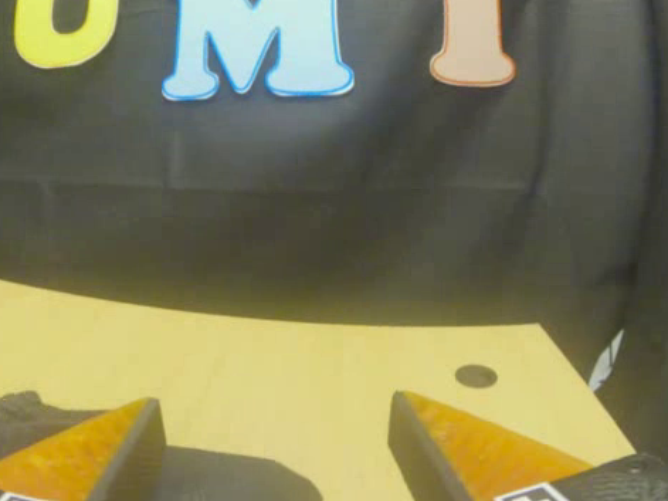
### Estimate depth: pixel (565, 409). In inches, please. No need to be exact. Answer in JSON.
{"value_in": 18}

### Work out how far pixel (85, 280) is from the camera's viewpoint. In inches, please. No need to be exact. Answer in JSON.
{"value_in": 34}

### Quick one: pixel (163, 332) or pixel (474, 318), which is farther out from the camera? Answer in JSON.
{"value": "pixel (474, 318)"}

